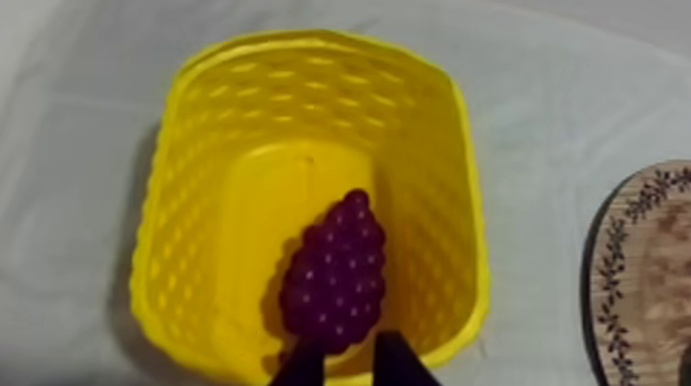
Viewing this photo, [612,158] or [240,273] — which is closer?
[240,273]

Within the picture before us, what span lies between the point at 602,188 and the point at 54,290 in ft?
1.516

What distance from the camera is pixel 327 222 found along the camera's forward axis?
38.6 centimetres

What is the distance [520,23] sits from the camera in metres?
0.562

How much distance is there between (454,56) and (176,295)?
36.0 centimetres

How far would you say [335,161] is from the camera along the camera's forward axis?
44.1 cm

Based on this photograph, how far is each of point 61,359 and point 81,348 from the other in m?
0.018

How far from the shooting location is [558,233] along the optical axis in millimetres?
427

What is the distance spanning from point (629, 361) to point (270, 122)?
1.095 ft

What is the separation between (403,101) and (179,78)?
0.157 meters

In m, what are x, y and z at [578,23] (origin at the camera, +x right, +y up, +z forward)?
(0.269, 0.199, 0.575)

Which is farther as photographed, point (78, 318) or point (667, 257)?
point (667, 257)

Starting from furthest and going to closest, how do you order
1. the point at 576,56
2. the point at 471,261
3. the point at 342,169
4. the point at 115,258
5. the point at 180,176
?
the point at 576,56 → the point at 342,169 → the point at 115,258 → the point at 180,176 → the point at 471,261

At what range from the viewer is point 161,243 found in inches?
11.51

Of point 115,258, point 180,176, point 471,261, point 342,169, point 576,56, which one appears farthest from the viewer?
point 576,56

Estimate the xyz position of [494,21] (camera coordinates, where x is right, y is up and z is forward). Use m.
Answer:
(0.161, 0.186, 0.559)

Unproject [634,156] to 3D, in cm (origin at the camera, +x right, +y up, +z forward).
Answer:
(27.8, 3.8, 47.5)

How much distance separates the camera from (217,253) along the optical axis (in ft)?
1.277

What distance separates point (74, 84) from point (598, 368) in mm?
515

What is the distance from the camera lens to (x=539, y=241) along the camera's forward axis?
42.2 centimetres

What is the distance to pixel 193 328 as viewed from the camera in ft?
1.043

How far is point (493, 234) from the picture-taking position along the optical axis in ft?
1.389

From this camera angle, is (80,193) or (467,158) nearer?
(467,158)
